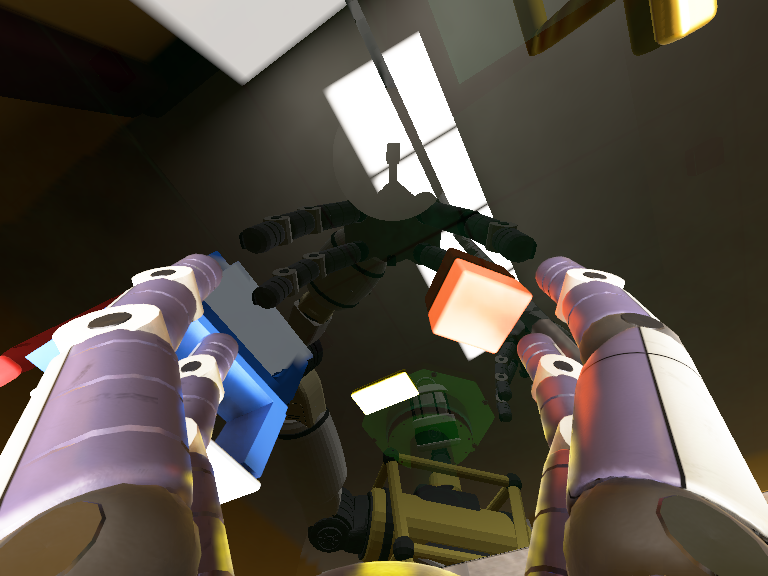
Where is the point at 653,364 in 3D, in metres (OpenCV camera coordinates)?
(0.074, 0.021, 0.078)

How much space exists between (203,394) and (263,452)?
117 mm

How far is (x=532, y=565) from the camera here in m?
0.092

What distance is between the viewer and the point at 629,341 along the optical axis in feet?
0.294

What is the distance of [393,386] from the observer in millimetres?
269

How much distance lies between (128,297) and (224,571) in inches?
4.16

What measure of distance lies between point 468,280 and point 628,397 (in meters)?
0.130

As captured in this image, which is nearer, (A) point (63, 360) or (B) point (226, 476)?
(A) point (63, 360)

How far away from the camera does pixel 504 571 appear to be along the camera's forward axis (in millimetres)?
1900

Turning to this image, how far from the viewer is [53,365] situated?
3.15 inches

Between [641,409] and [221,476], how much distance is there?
0.253m

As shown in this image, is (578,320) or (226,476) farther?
(226,476)

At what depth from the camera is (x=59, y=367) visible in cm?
7.7

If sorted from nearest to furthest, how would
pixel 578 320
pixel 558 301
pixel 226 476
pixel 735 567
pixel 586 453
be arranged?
pixel 735 567 < pixel 586 453 < pixel 578 320 < pixel 558 301 < pixel 226 476

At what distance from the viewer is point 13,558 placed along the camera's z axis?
0.127ft

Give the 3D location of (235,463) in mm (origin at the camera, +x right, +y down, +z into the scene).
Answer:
(-108, 127, 207)

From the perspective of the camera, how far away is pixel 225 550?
95 mm

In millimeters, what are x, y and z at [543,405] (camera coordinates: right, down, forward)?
(89, 65, 158)

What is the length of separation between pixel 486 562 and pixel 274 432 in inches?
95.76

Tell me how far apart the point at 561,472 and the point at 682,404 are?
6.9 cm

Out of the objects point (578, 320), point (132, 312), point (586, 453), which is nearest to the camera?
point (586, 453)

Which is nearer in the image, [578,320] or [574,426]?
[574,426]

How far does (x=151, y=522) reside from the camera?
0.046 m
